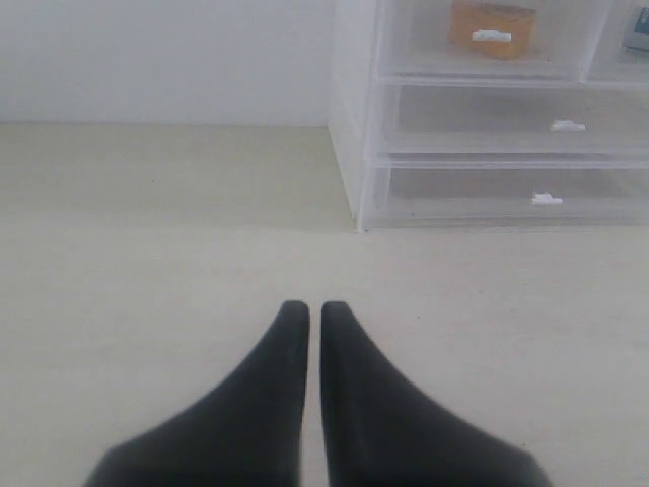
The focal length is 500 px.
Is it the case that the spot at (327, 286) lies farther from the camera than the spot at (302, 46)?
No.

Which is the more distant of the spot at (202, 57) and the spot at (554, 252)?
My answer is the spot at (202, 57).

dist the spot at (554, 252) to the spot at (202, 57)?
About 45.4 centimeters, straight-line.

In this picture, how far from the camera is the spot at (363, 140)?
I'd say 44.4 centimeters.

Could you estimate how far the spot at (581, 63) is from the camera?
The depth is 41.2 centimeters.

